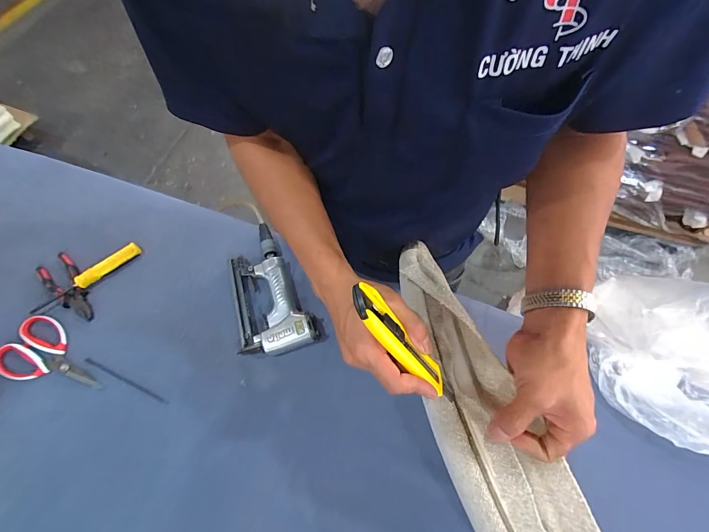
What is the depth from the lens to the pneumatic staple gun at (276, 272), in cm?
57.8
